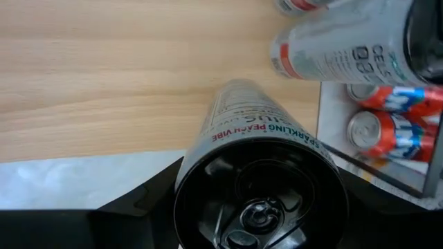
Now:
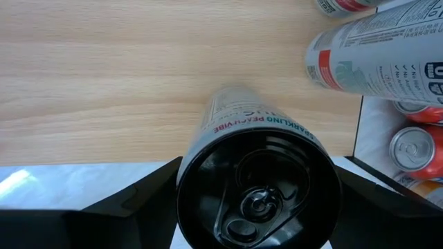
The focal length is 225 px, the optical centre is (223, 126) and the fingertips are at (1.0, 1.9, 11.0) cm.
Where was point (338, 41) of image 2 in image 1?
[294, 35]
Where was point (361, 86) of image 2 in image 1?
[313, 72]
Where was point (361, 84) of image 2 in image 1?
[313, 70]
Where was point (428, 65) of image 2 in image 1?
[354, 49]
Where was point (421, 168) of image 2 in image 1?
[371, 147]
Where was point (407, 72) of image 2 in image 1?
[342, 57]
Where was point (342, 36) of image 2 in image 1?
[296, 31]
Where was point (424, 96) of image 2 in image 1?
[356, 75]
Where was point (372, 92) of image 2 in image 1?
[322, 76]
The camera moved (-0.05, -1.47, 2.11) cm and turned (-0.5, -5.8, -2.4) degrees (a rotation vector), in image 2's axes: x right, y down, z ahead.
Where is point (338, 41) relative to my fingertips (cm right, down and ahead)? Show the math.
Same point in image 1: (294, 35)
Lens distortion: small
With the camera's turn undone = (294, 35) rotated by (0.5, 5.8, 2.4) degrees = (324, 33)
Parallax in x = 324 − 338 = -14 px
Pixels from centre = 324 − 223 = 101 px
Depth = (focal length × move right − pixels from centre × move ahead) / parallax = (225 × (-0.05) − 101 × 2.11) / (-14) = (-11.25 − 213.11) / (-14) = -224.36 / (-14) = 16.0 cm
Right of the camera ≈ 8.3 cm
Down from the camera ≈ -6.2 cm
From the fingertips = (right, down, depth) − fingertips = (8.3, -6.2, 16.0) − (1.0, 1.9, 11.0) = (7.3, -8.1, 5.0) cm
Is that point where the fingertips would close? no
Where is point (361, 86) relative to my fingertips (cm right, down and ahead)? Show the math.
Same point in image 1: (313, 72)
Lens distortion: small
With the camera's turn undone = (313, 72) rotated by (0.5, 5.8, 2.4) degrees = (343, 72)
Parallax in x = 343 − 361 = -18 px
Pixels from centre = 343 − 223 = 120 px
Depth = (focal length × move right − pixels from centre × move ahead) / parallax = (225 × (-0.05) − 120 × 2.11) / (-18) = (-11.25 − 253.2) / (-18) = -264.45 / (-18) = 14.7 cm
Right of the camera = (x − centre x) × depth / focal length = (361 − 223) × 14.7 / 225 = 9.0 cm
Down from the camera = (y − centre y) × depth / focal length = (86 − 126) × 14.7 / 225 = -2.6 cm
From the fingertips = (right, down, depth) − fingertips = (9.0, -2.6, 14.7) − (1.0, 1.9, 11.0) = (8.0, -4.5, 3.7) cm
Is that point where the fingertips would close? no
